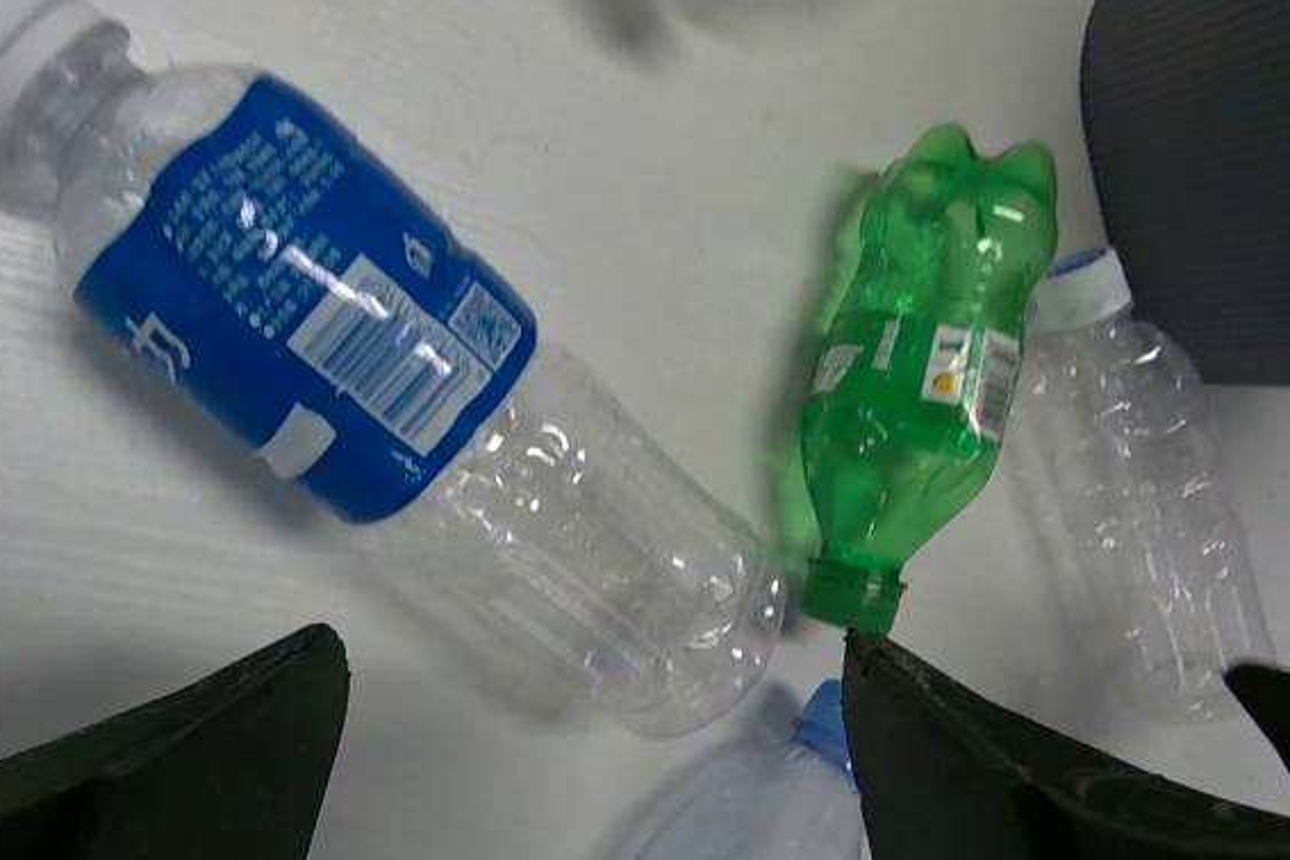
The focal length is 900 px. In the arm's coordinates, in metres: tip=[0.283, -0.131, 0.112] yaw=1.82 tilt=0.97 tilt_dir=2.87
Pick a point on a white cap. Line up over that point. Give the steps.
White cap: pixel (1086, 287)
Spot straight below the gripper: (378, 585)
Offset right in the image: about 0.255 m
Offset up in the image: about 0.096 m
Image right, in the arm's axes = (cos(yaw), sin(yaw)) = (cos(1.82), sin(1.82)) = (-0.247, 0.969)
Image up, in the arm's axes = (-sin(yaw), cos(yaw)) = (-0.969, -0.247)
Move = offset right * image right + offset up * image up = 0.255 * (-0.247, 0.969) + 0.096 * (-0.969, -0.247) = (-0.156, 0.223) m
Target = tip + move = (0.283, -0.131) + (-0.156, 0.223) = (0.127, 0.092) m
Length of the move = sqrt((-0.156)^2 + 0.223^2) = 0.272 m
Lined up to begin with (within 0.02 m)? 0.272 >= 0.02, so no
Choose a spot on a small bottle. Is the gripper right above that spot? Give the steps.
Small bottle: pixel (1111, 447)
Spot straight below the gripper: (378, 585)
Offset right in the image: about 0.281 m
Offset up in the image: about 0.038 m
Image right, in the arm's axes = (cos(yaw), sin(yaw)) = (cos(1.82), sin(1.82)) = (-0.247, 0.969)
Image up, in the arm's axes = (-sin(yaw), cos(yaw)) = (-0.969, -0.247)
Move = offset right * image right + offset up * image up = 0.281 * (-0.247, 0.969) + 0.038 * (-0.969, -0.247) = (-0.106, 0.263) m
Target = tip + move = (0.283, -0.131) + (-0.106, 0.263) = (0.177, 0.132) m
Length of the move = sqrt((-0.106)^2 + 0.263^2) = 0.284 m
Lined up (within 0.02 m)? 0.284 >= 0.02, so no
